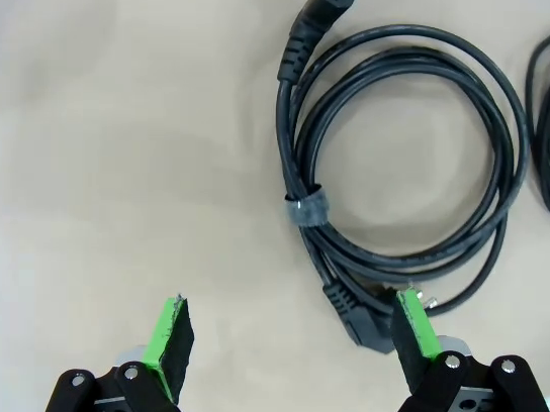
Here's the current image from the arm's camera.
<question>Find which of the table located at (91, 144) and point (165, 370) lies farther from the camera.</question>
<answer>I'd go with the table located at (91, 144).</answer>
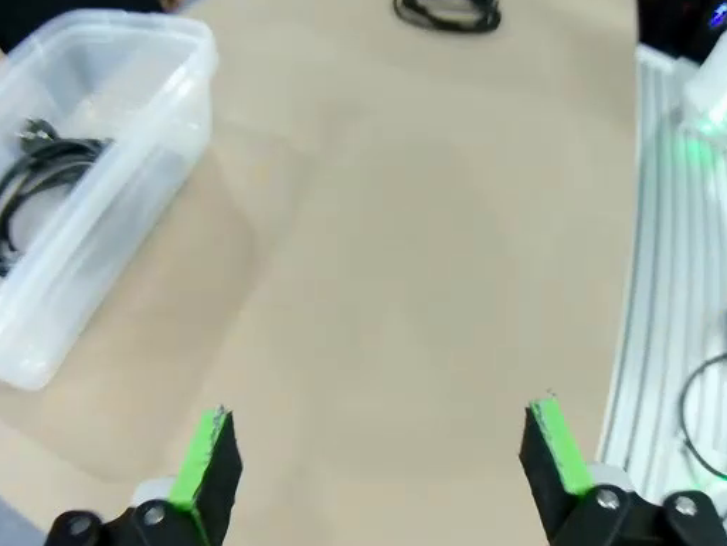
<question>Find which of point (299, 360) and point (503, 214) lies farther from the camera.</question>
<answer>I'd go with point (503, 214).</answer>
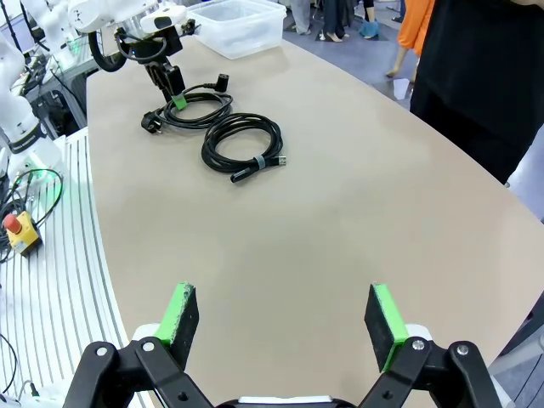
<question>Find which of point (210, 322) and the red stop button located at (9, 221) lies farther from the camera.</question>
<answer>I'd go with the red stop button located at (9, 221).</answer>
